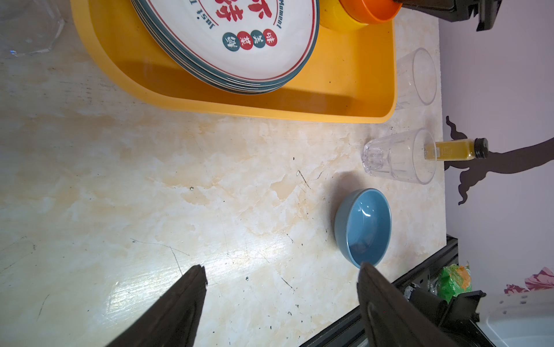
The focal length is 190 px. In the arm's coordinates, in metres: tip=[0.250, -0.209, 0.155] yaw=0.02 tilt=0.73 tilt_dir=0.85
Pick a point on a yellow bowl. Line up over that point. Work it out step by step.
Yellow bowl: at (335, 19)
Where the gripper would land: (210, 220)
Error right in the picture ≈ 0.148 m
Error up in the picture ≈ 0.243 m
Picture right, in the arm's axes = (cos(yaw), sin(yaw)) = (cos(0.02), sin(0.02)) = (1.000, 0.020)
Picture up, in the arm's axes = (-sin(yaw), cos(yaw)) = (-0.020, 1.000)
Move = error right · picture right + error up · picture up = 0.148 · (1.000, 0.020) + 0.243 · (-0.020, 1.000) = (0.143, 0.246) m
Goal = tip + move = (0.250, -0.209) + (0.143, 0.246) = (0.393, 0.037) m
Length of the move = √(0.143² + 0.246²) = 0.285 m
Already lined up (within 0.02 m)? 0.285 ≥ 0.02, so no
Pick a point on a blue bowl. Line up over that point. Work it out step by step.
Blue bowl: at (362, 218)
Where the gripper would land: (210, 220)
Error right in the picture ≈ 0.258 m
Error up in the picture ≈ -0.025 m
Picture right, in the arm's axes = (cos(yaw), sin(yaw)) = (cos(0.02), sin(0.02)) = (1.000, 0.020)
Picture up, in the arm's axes = (-sin(yaw), cos(yaw)) = (-0.020, 1.000)
Move = error right · picture right + error up · picture up = 0.258 · (1.000, 0.020) + (-0.025) · (-0.020, 1.000) = (0.259, -0.020) m
Goal = tip + move = (0.250, -0.209) + (0.259, -0.020) = (0.509, -0.229) m
Length of the move = √(0.259² + (-0.020)²) = 0.260 m
Already lined up (within 0.02 m)? 0.260 ≥ 0.02, so no
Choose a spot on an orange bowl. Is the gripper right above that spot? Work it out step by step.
Orange bowl: at (368, 11)
Where the gripper would land: (210, 220)
Error right in the picture ≈ 0.161 m
Error up in the picture ≈ 0.233 m
Picture right, in the arm's axes = (cos(yaw), sin(yaw)) = (cos(0.02), sin(0.02)) = (1.000, 0.020)
Picture up, in the arm's axes = (-sin(yaw), cos(yaw)) = (-0.020, 1.000)
Move = error right · picture right + error up · picture up = 0.161 · (1.000, 0.020) + 0.233 · (-0.020, 1.000) = (0.156, 0.236) m
Goal = tip + move = (0.250, -0.209) + (0.156, 0.236) = (0.406, 0.027) m
Length of the move = √(0.156² + 0.236²) = 0.283 m
Lined up (within 0.02 m)? 0.283 ≥ 0.02, so no
